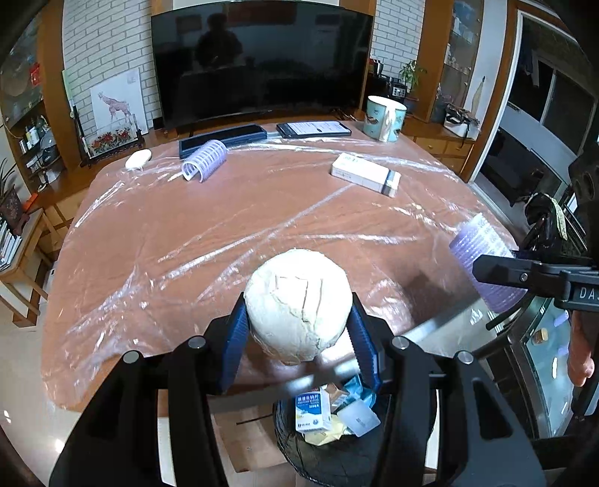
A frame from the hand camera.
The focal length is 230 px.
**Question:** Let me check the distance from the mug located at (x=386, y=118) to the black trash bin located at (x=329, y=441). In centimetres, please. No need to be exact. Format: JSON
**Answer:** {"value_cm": 61}

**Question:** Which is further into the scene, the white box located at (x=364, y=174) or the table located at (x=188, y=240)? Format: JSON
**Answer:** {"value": "white box"}

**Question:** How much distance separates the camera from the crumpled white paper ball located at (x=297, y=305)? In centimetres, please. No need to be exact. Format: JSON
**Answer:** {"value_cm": 10}

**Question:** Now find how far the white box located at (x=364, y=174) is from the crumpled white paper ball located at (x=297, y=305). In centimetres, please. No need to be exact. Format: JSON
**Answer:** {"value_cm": 25}

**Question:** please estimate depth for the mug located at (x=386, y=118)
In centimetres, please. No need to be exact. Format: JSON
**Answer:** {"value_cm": 38}

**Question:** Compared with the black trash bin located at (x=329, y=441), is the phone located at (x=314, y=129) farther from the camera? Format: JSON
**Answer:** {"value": true}

